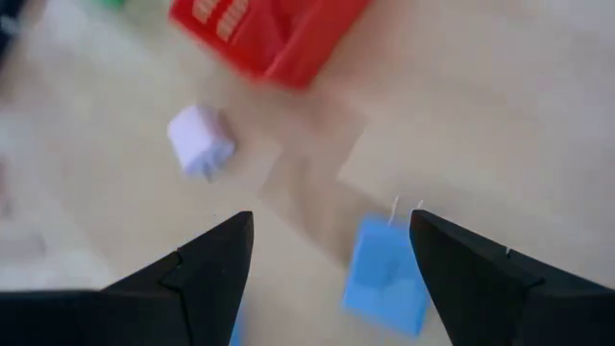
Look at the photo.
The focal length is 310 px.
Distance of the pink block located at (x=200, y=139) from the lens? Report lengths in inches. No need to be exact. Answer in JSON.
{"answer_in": 9}
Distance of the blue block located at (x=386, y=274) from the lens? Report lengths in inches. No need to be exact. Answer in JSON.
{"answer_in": 7}
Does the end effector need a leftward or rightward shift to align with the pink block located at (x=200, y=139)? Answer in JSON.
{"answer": "left"}
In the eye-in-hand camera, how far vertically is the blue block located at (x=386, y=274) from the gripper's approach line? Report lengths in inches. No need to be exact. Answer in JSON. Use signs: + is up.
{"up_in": -2}
